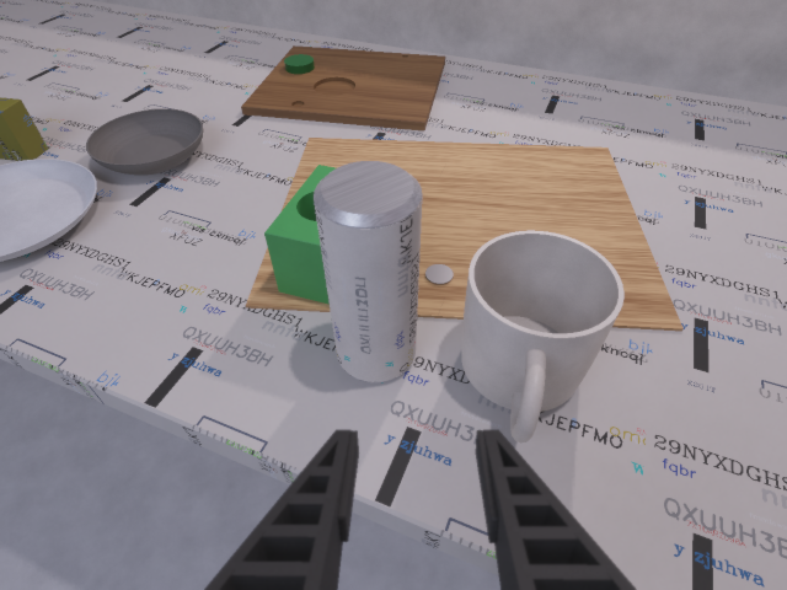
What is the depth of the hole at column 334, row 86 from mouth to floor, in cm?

0.5 centimetres

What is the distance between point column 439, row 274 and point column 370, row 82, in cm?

33.3 centimetres

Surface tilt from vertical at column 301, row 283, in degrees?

0 deg

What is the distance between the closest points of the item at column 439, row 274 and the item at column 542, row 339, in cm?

4.4 centimetres

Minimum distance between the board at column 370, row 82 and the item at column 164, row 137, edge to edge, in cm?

6.1 centimetres

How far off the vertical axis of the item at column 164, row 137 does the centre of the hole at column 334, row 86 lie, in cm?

22.3 centimetres

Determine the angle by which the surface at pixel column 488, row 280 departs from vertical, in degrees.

1 deg

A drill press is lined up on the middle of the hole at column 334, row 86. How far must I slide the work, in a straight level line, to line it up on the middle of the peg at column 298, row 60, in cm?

7.1 centimetres

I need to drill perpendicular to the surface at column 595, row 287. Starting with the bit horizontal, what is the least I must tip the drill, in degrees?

1 deg

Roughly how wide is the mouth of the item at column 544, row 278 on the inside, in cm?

7.8 centimetres

